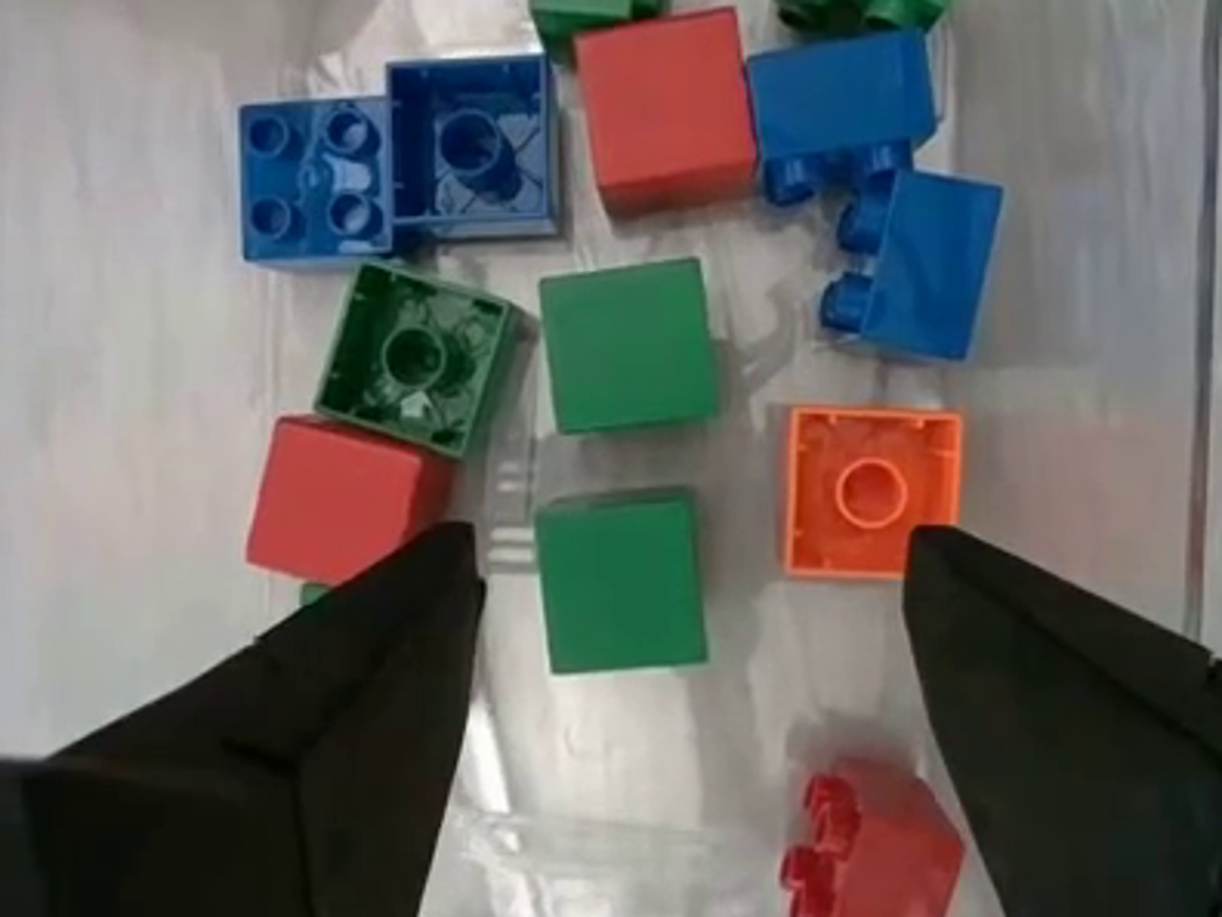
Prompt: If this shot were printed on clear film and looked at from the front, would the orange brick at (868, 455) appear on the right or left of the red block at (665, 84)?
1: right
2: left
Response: 1: right

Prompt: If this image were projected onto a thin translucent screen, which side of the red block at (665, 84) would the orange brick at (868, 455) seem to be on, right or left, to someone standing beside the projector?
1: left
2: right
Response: 2: right

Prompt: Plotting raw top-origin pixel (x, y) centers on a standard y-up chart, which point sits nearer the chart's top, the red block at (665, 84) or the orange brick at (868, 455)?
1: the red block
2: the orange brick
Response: 2: the orange brick

